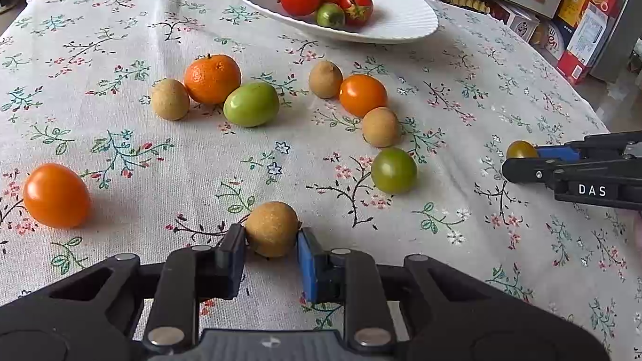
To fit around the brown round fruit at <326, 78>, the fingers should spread 2.4 centimeters.
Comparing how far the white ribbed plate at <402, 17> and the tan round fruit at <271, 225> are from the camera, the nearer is the tan round fruit.
